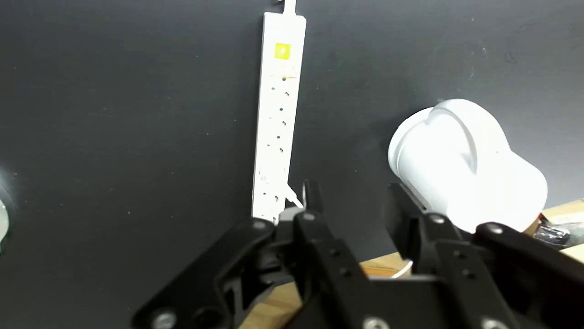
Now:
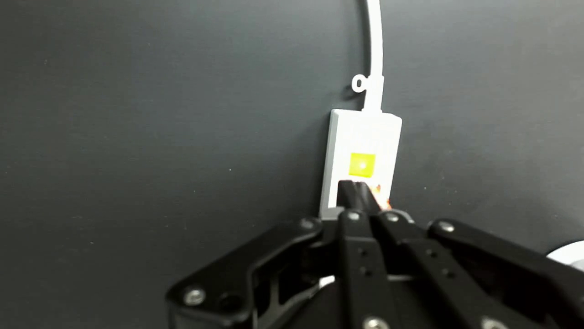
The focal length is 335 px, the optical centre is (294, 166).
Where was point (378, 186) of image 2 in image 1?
[292, 67]
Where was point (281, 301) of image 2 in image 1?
on the gripper
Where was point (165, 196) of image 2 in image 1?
[153, 75]
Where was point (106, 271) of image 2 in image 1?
[117, 128]
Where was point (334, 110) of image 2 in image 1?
[265, 13]
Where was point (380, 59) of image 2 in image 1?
out of view
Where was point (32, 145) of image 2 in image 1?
[55, 37]
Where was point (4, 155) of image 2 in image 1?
[36, 44]
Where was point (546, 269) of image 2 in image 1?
on the gripper
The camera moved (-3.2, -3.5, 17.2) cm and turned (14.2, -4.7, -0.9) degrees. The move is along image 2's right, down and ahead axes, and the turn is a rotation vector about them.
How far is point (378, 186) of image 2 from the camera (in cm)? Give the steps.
Same point in image 1: (292, 67)
Lens distortion: small
Corrected for the turn = (292, 67) rotated by (-14.2, 4.7, 0.9) degrees = (320, 153)
Shift in x = 320 - 378 = -58 px
Pixels from centre = 320 - 294 = 26 px
Depth = (focal length × move right - pixels from centre × move ahead) / shift = (335 × (-3.2) - 26 × 17.2) / (-58) = (-1072 - 447.2) / (-58) = -1519.2 / (-58) = 26.2 cm
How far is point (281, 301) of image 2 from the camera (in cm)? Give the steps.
Same point in image 1: it moves with the camera, so can't triangulate
Depth ≈ 11.3 cm
